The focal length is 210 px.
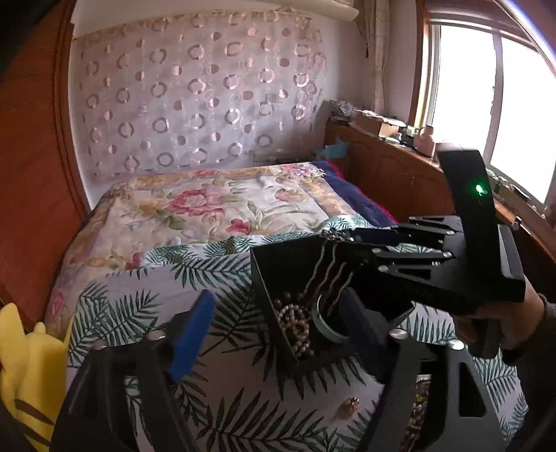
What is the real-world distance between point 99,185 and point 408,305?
2303 mm

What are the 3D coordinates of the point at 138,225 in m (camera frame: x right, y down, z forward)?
(-0.577, -0.046, 0.754)

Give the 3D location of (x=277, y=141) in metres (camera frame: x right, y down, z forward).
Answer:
(-0.005, -0.915, 1.921)

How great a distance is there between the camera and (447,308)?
0.326 ft

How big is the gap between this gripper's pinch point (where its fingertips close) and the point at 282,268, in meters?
0.110

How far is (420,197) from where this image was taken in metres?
1.203

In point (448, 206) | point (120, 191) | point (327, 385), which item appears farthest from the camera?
point (448, 206)

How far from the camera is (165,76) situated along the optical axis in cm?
119.9

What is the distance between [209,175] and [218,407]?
3.977ft

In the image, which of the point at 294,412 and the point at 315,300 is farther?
the point at 315,300

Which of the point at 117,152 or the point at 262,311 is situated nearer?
the point at 262,311

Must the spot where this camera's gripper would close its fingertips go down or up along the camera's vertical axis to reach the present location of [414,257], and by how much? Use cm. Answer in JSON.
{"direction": "up", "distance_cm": 1.9}

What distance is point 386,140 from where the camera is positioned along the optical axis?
4.551ft

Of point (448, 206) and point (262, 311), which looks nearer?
point (262, 311)

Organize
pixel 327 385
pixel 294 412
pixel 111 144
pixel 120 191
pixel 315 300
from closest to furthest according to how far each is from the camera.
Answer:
pixel 294 412 < pixel 327 385 < pixel 315 300 < pixel 120 191 < pixel 111 144

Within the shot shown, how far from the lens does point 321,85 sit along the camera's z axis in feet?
5.506

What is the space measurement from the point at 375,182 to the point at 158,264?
1614mm

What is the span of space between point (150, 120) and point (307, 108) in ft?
4.779

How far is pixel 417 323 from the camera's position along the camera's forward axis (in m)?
0.208

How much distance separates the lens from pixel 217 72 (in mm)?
1345

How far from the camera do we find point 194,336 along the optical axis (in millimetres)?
83

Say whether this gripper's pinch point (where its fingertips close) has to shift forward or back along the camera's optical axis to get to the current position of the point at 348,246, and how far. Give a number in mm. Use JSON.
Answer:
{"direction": "forward", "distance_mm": 70}

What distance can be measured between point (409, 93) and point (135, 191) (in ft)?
7.415

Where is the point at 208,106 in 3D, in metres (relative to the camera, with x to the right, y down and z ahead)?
(-0.589, -1.114, 1.512)

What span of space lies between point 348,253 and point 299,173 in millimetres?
1141

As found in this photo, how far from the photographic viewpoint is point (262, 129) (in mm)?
1810

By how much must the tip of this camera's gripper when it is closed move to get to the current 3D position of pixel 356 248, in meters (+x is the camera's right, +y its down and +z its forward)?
(0.075, -0.024, 0.061)
